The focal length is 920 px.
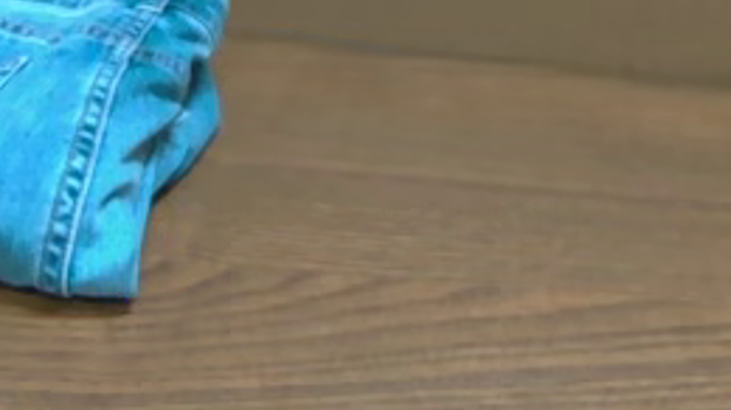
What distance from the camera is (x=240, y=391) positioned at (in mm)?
342

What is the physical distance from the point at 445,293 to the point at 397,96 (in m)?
0.194

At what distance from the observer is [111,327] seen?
363 millimetres

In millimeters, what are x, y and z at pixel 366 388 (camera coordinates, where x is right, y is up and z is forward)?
(1, -70, 350)

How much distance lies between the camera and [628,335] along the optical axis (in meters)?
0.396

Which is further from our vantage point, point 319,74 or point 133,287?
point 319,74

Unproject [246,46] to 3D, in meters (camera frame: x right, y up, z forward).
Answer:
(-0.078, 0.104, 0.601)

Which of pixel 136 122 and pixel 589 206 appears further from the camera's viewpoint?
pixel 589 206

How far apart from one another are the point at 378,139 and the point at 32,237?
0.219 metres

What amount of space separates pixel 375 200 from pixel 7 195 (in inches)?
7.07

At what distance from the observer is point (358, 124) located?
1.736ft

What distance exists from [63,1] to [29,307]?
0.192 metres

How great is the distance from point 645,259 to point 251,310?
0.197m

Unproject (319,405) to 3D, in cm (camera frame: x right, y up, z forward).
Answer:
(-1.7, -7.4, 34.1)

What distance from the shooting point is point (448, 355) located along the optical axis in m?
0.372

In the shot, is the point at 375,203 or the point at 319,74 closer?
the point at 375,203

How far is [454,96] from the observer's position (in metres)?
0.578

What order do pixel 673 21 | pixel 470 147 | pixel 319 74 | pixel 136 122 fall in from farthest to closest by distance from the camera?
pixel 673 21
pixel 319 74
pixel 470 147
pixel 136 122

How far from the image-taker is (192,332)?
367 millimetres

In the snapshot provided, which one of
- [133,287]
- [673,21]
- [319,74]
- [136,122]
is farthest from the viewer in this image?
[673,21]

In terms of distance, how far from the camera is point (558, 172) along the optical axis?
1.680ft

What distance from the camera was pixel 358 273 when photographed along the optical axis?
41.2 cm

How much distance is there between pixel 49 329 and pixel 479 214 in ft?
0.699
